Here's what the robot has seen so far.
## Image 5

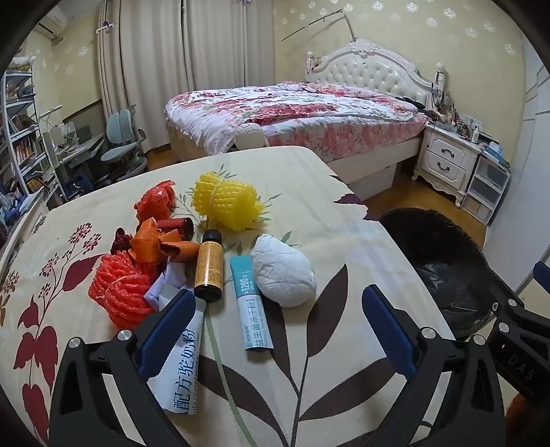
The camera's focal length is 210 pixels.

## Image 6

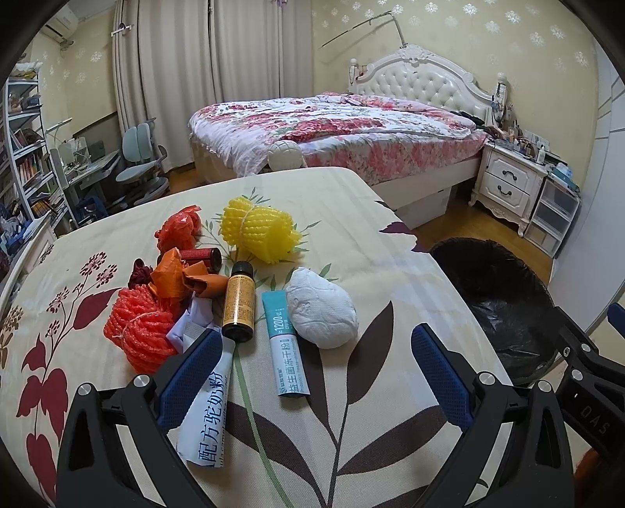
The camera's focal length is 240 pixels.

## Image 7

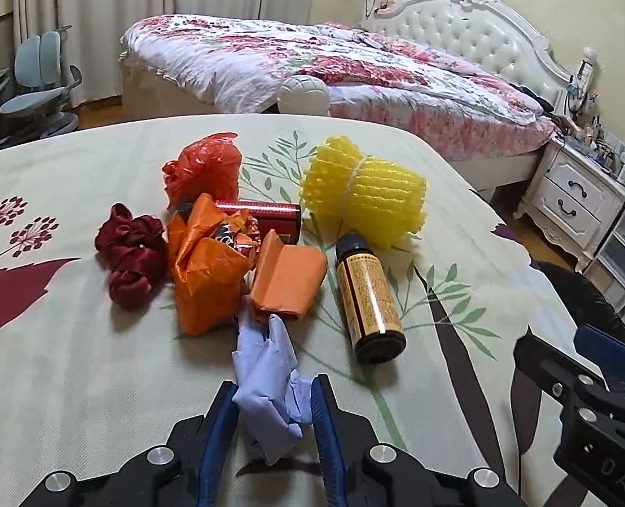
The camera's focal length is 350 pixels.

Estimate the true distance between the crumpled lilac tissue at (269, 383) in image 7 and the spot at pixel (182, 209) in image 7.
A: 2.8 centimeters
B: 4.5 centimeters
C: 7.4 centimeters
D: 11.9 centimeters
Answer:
D
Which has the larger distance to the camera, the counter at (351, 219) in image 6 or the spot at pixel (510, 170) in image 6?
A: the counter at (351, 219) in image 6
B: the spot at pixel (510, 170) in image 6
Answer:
B
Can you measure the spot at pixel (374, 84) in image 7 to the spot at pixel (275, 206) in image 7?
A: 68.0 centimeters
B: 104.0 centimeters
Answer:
A
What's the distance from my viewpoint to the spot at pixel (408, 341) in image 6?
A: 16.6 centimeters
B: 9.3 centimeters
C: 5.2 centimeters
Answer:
A
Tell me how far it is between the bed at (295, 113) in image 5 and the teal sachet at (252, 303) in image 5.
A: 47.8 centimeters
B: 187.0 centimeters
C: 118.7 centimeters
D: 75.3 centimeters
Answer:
D
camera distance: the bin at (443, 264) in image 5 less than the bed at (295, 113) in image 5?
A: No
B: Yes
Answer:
B
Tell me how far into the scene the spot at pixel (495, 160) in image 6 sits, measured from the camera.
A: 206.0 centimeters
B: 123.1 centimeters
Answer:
B
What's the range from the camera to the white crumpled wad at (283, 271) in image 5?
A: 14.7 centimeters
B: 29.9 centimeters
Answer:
A
